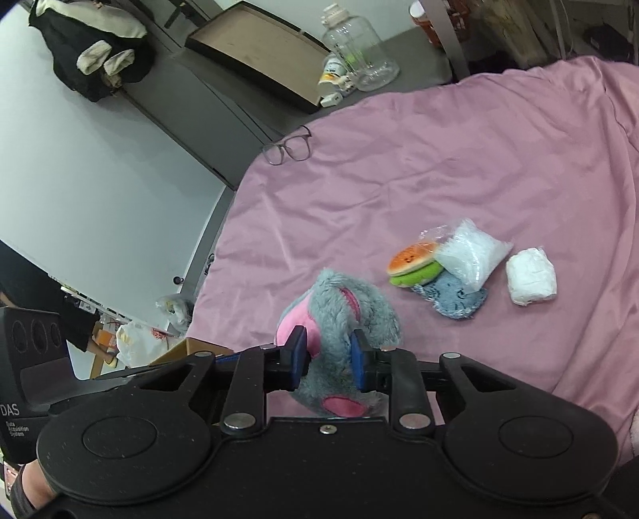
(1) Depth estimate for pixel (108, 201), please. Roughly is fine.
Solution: 111 centimeters.
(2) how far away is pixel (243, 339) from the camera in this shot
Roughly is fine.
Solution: 42 centimeters.
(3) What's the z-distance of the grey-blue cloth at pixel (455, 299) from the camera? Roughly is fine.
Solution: 25 centimeters.
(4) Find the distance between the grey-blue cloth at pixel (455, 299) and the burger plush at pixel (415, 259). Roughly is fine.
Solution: 5 centimeters.
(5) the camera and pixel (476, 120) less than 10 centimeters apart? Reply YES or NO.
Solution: NO.
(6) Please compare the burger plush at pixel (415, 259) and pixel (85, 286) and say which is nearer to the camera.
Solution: The burger plush at pixel (415, 259).
